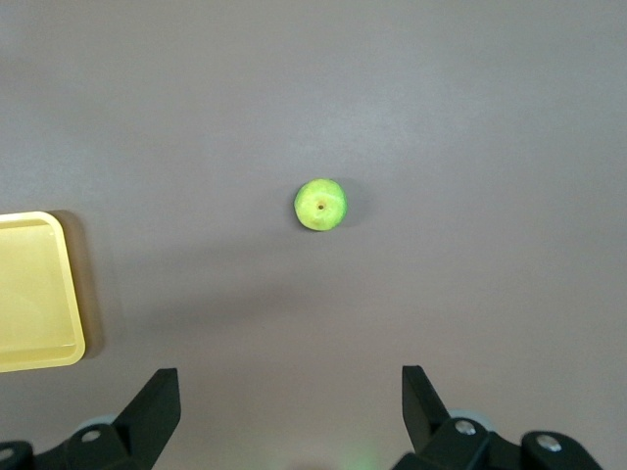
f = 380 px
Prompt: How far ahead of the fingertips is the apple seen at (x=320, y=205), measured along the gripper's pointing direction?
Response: 41.2 cm more.

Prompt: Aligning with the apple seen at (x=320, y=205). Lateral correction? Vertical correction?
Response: Shift 2.2 cm right and 5.9 cm up.

